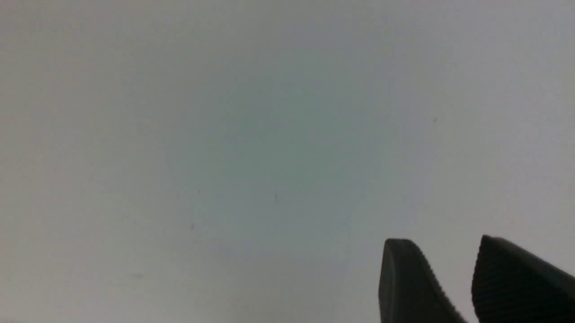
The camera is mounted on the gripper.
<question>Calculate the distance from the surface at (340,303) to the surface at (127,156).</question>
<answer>13.6 inches</answer>
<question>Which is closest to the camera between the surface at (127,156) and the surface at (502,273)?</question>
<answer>the surface at (502,273)</answer>
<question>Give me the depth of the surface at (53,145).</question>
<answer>20.1 inches</answer>
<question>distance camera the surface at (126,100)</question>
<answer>20.1 inches</answer>
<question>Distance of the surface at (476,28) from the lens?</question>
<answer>20.7 inches</answer>
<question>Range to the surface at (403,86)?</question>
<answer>20.8 inches</answer>
